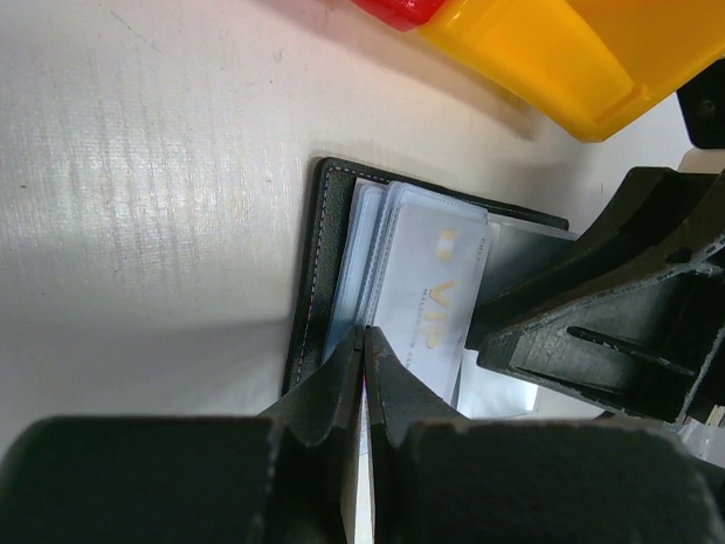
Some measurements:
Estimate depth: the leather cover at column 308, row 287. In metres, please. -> That's 0.140 m.
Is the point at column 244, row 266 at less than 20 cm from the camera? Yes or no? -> Yes
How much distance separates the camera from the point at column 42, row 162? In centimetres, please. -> It's about 9.5 cm away.
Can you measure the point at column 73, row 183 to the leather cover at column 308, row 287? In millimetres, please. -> My estimate is 66 mm.
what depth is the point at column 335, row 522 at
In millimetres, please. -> It's roughly 63 mm from the lens.
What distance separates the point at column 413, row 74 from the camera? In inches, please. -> About 6.3 in.
